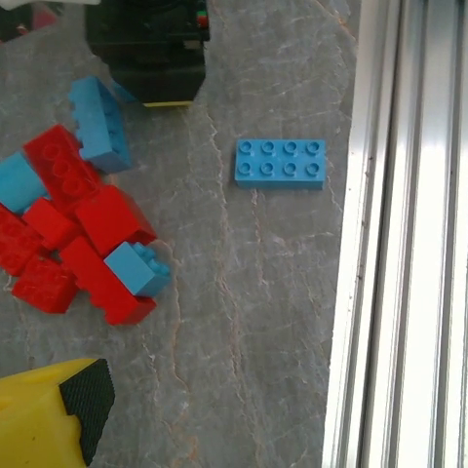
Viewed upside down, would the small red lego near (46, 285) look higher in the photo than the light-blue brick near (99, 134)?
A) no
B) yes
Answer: B) yes
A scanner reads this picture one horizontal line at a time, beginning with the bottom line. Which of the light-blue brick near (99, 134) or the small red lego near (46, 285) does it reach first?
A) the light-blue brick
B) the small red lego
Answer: B) the small red lego
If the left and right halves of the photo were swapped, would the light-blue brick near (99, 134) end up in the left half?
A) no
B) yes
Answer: A) no
